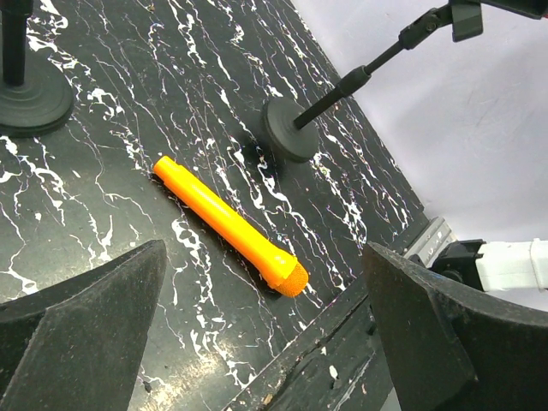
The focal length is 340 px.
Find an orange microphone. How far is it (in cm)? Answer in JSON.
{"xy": [284, 274], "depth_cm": 40.1}
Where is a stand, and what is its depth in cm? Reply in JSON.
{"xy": [37, 98], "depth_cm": 34.6}
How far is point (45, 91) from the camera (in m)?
0.355
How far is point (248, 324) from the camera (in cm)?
39.8
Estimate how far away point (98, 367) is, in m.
0.091
